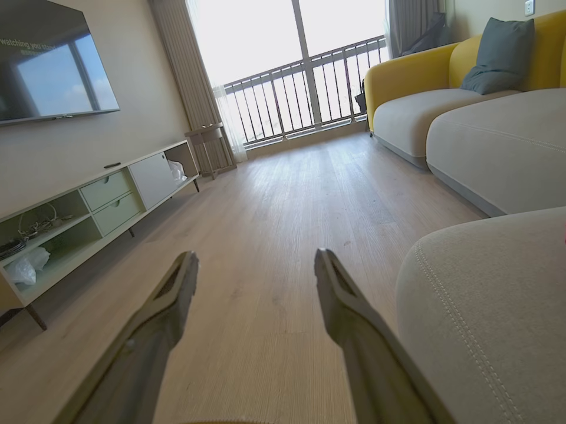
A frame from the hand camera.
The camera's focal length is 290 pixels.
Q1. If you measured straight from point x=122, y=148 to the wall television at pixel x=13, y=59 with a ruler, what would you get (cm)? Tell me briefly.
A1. Around 89 centimeters.

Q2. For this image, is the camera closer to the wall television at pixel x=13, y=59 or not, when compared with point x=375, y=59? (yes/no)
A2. Yes

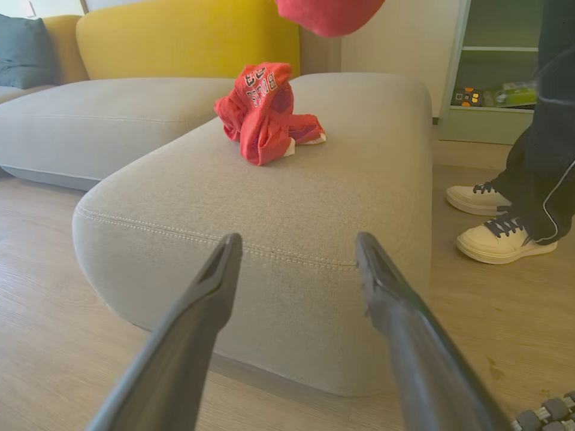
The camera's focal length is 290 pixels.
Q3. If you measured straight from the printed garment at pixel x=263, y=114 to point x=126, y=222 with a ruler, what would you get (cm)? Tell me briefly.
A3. Around 25 centimeters.

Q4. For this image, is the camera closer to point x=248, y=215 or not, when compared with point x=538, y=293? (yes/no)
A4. Yes

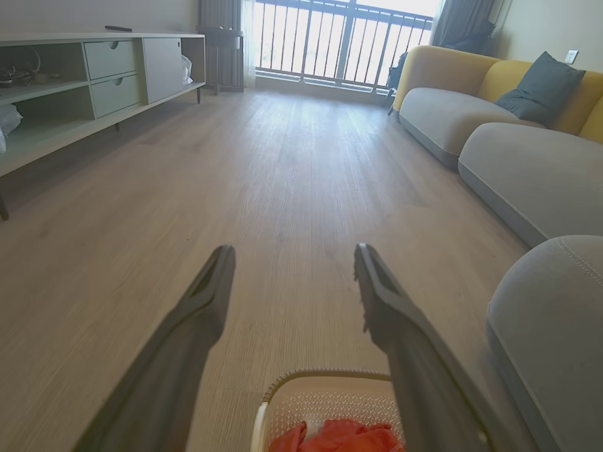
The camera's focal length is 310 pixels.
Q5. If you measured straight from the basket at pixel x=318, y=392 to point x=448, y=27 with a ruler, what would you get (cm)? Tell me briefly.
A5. Around 351 centimeters.

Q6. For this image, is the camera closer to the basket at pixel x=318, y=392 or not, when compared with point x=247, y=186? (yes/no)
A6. Yes

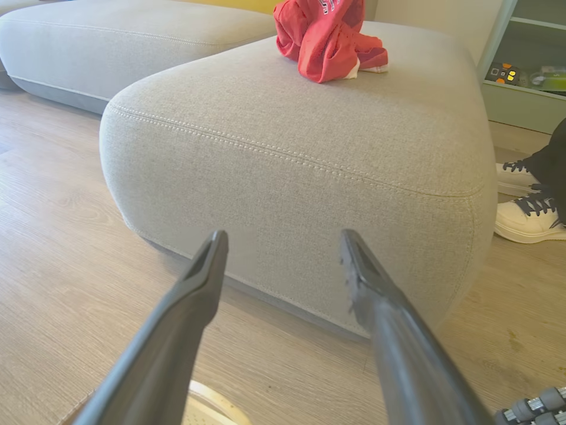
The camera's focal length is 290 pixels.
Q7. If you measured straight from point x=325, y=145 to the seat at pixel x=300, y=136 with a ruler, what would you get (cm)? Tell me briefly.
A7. Around 3 centimeters.

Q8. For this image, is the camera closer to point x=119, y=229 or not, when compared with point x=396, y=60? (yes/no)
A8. No

